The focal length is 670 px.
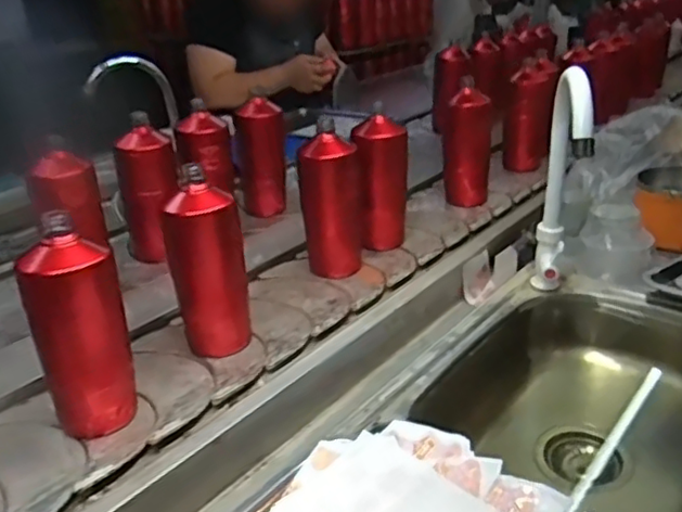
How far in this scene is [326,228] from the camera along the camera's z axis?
0.939 meters

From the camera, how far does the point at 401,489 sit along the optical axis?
1.935 feet

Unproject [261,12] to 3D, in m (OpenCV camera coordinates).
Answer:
(-0.230, -0.710, 1.976)

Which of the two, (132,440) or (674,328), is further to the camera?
(674,328)

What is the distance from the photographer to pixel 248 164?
116.0cm

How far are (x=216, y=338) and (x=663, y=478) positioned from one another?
0.533 metres

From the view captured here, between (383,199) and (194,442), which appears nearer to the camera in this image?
(194,442)

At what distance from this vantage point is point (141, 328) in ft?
2.809

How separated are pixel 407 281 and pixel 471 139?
35.5cm

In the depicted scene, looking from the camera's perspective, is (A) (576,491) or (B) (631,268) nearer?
(A) (576,491)

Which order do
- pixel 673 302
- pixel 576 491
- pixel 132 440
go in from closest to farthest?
pixel 132 440 → pixel 576 491 → pixel 673 302

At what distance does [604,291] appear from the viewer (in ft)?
3.068

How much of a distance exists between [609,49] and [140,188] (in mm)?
1185

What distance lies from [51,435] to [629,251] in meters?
0.779

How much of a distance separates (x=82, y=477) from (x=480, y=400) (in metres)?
0.619

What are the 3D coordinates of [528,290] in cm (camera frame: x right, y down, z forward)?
(26.6, 4.8, 94.8)

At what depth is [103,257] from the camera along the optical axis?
63.0 centimetres

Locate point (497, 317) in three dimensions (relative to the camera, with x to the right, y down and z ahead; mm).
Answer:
(208, 82, 890)

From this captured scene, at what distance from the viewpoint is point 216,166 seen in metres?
1.075

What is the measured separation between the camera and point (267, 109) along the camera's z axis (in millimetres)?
1133

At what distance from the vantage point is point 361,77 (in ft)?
8.465

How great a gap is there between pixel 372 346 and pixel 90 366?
1.036ft

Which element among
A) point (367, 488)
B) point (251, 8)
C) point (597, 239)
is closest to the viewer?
point (367, 488)
